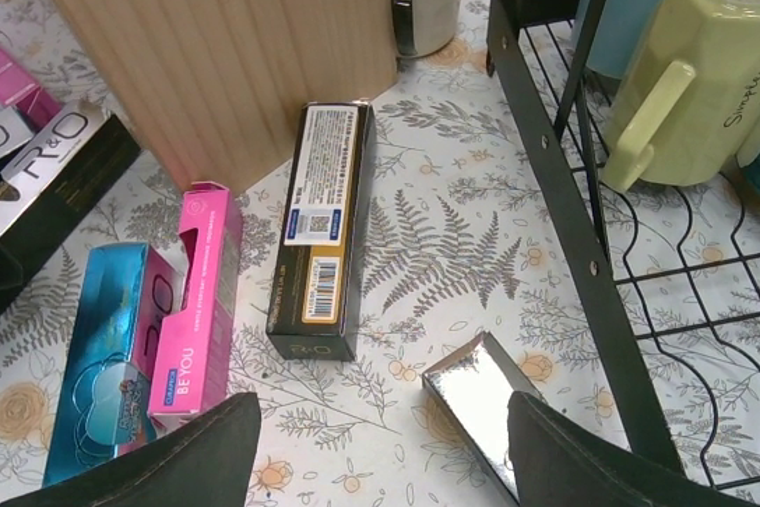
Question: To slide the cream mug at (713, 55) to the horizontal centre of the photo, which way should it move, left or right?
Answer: Left.

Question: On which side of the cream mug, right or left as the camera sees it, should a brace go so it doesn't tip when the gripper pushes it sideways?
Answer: Right.

